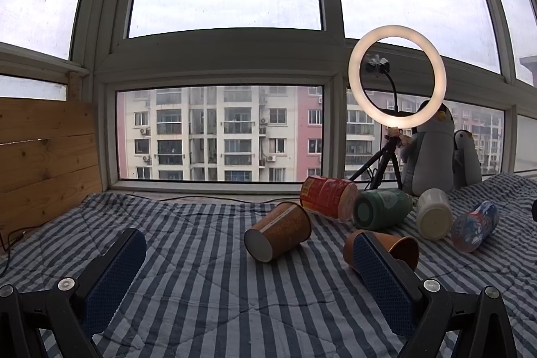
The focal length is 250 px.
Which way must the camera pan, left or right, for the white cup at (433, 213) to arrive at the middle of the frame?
Right.

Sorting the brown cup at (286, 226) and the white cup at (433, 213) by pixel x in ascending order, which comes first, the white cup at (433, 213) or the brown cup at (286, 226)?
The brown cup.

